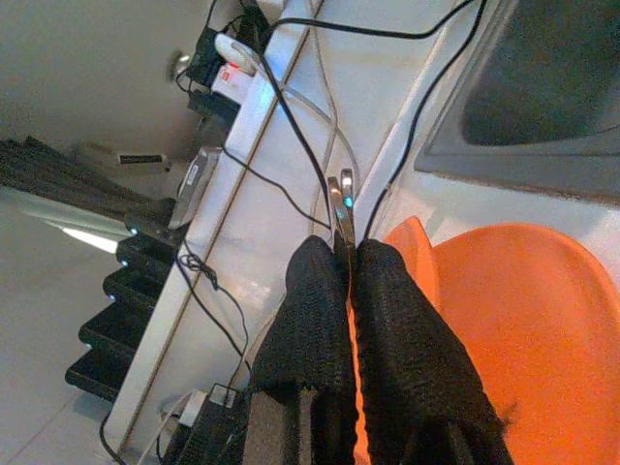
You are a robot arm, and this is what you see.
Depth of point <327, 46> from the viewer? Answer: 53.0 cm
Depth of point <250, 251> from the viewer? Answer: 59.0 cm
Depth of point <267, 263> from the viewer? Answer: 59.4 cm
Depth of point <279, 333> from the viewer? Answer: 6.9 cm
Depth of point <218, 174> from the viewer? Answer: 55.3 cm
